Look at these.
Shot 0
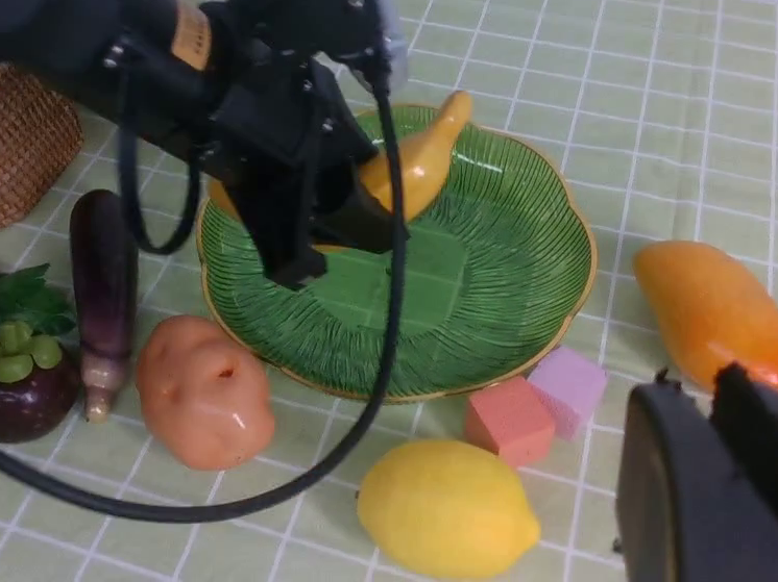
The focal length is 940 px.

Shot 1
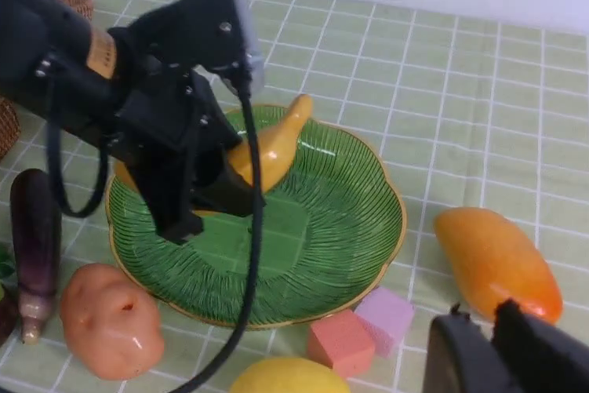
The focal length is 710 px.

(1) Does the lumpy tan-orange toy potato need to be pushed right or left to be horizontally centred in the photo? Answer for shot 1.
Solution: right
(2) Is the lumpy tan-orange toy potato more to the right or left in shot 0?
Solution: left
